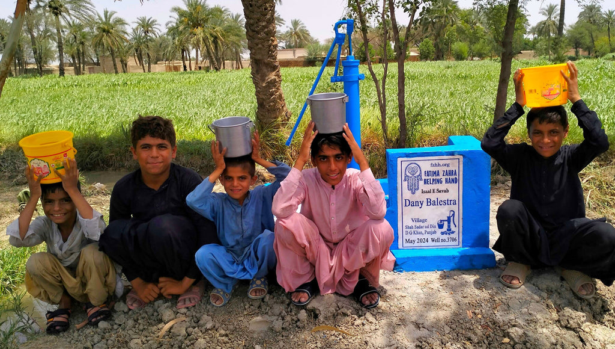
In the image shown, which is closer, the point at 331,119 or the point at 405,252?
the point at 331,119

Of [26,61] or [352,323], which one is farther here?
[26,61]

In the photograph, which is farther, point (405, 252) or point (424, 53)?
point (424, 53)

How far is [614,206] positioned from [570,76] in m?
2.33

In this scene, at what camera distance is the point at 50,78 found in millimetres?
24922

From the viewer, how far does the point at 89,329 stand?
8.64 ft

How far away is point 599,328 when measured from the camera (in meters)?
2.42

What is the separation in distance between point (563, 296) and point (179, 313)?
2.22m

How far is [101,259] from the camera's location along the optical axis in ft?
8.80

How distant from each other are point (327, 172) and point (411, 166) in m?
0.67

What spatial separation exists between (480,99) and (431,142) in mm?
3475

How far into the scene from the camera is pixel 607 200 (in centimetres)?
416

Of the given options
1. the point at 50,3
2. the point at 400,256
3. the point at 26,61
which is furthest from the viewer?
the point at 26,61

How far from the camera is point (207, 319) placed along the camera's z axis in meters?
2.58

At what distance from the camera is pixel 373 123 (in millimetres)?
5926

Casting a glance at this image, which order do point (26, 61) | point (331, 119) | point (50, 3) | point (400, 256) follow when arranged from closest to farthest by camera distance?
point (331, 119)
point (400, 256)
point (50, 3)
point (26, 61)

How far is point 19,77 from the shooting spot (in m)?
26.8

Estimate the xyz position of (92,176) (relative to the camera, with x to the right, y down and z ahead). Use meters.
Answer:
(-3.03, 0.02, 6.36)

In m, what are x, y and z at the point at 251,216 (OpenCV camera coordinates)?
(-0.34, 0.26, 2.79)

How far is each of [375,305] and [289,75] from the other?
1693 cm

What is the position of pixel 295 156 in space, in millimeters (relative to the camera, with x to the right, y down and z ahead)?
(-155, -224, 5695)

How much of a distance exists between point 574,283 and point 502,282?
1.25 ft

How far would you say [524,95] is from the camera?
2537 millimetres
